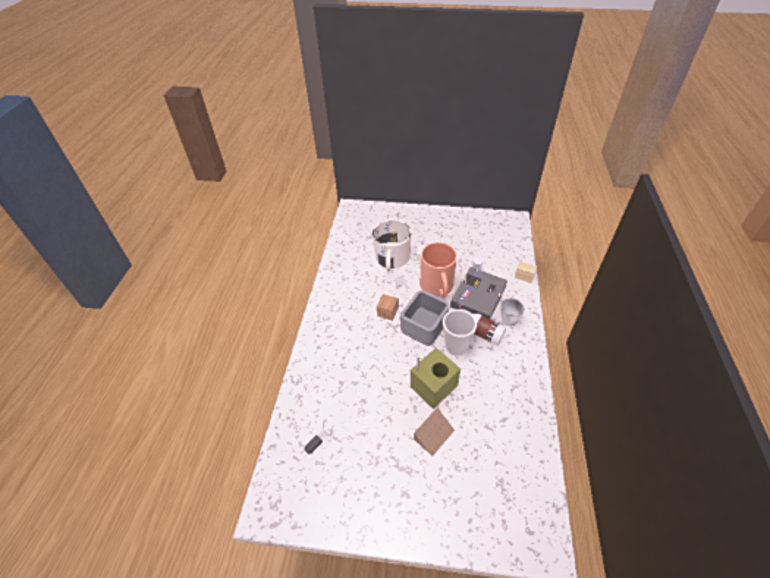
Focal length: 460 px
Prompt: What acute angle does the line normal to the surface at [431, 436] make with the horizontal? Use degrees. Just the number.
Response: 56

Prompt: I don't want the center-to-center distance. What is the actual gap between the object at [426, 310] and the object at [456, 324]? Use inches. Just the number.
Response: 0.6

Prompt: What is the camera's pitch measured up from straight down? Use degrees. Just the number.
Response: 40

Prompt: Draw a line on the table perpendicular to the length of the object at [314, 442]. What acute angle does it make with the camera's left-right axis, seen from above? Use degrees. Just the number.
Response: 44

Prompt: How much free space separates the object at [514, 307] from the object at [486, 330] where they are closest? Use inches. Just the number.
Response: 0.8

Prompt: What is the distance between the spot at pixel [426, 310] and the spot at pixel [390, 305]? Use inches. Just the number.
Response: 3.6

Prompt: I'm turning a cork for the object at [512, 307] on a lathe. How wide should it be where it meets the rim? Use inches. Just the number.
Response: 1.8

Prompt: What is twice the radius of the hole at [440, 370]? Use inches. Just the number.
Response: 1.3

